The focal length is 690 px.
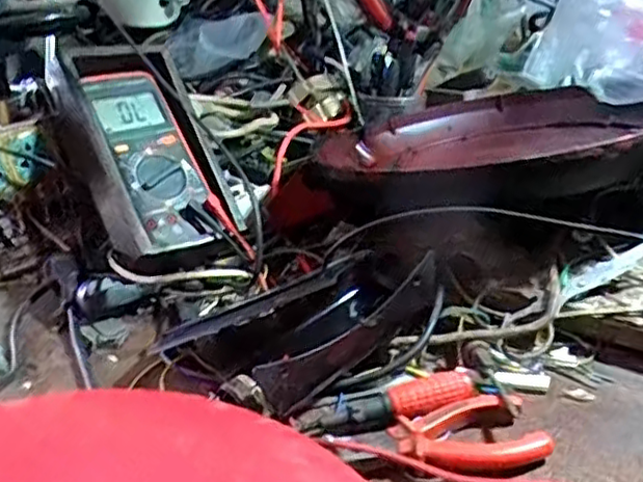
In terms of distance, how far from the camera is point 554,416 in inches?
16.91

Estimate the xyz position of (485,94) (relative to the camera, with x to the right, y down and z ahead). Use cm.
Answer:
(19.2, -17.2, 80.3)

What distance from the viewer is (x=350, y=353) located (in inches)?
20.17

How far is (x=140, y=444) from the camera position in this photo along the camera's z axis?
320 mm

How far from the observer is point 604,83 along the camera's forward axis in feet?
2.21

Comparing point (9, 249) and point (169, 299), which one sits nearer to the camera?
point (169, 299)

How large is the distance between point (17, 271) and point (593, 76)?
601 millimetres

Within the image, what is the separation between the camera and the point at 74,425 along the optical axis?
33.7cm

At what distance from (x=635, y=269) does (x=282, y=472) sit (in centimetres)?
32.7

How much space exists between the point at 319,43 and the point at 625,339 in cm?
60.9

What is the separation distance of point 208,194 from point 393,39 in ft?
1.42

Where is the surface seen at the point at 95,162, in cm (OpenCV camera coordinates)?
(-19.4, -6.7, 58.7)

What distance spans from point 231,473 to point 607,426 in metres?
0.25

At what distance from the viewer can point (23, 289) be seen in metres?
0.62

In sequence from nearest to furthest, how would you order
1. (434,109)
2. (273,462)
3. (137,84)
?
(273,462) < (137,84) < (434,109)

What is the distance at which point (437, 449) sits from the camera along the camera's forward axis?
15.36 inches

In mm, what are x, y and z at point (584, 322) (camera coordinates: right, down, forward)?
(186, 58, 486)

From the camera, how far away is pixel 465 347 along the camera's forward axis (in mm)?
471

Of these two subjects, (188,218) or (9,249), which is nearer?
(188,218)

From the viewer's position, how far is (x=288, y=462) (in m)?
0.31

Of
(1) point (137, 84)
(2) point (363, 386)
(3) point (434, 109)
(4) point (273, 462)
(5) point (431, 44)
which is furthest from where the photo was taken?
(5) point (431, 44)

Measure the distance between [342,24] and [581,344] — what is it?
29.63 inches

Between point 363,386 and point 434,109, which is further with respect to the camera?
point 434,109
